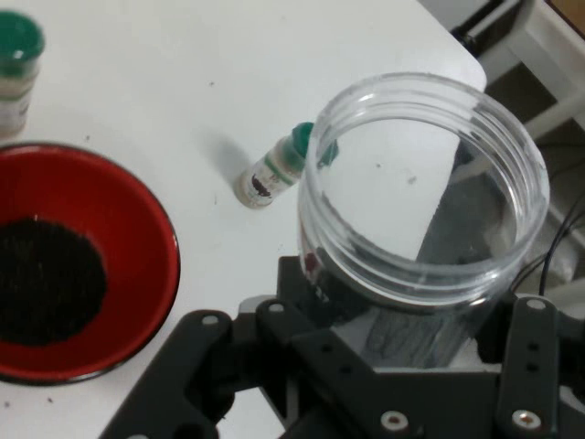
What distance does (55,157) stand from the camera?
0.365 metres

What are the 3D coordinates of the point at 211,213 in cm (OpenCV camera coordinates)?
(-7.0, -0.4, 47.7)

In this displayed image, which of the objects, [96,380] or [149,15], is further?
[149,15]

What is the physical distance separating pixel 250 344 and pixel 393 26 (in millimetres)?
658

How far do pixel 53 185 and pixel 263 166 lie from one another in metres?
0.160

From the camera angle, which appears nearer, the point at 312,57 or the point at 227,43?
the point at 227,43

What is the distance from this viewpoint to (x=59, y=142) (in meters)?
0.431

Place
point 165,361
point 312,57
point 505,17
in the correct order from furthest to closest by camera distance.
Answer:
1. point 505,17
2. point 312,57
3. point 165,361

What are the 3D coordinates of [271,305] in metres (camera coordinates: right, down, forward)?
(-0.006, 0.023, 0.146)

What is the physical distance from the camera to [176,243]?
38.3cm

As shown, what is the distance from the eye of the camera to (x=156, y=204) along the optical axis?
386 mm

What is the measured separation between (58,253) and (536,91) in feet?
4.326

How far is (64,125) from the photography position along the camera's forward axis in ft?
1.436

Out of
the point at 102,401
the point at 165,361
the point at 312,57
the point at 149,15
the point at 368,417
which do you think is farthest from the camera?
the point at 312,57

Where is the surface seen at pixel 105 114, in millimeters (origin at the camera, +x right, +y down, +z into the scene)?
(-155, -86, 459)

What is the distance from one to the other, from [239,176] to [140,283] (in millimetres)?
151

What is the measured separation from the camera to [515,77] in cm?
140.2

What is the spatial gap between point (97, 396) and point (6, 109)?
0.203m

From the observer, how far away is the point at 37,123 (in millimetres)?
427

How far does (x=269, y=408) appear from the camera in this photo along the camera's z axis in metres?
0.439

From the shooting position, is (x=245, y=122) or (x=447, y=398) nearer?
(x=447, y=398)

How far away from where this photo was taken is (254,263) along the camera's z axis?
0.480m

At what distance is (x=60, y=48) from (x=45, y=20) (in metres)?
0.027
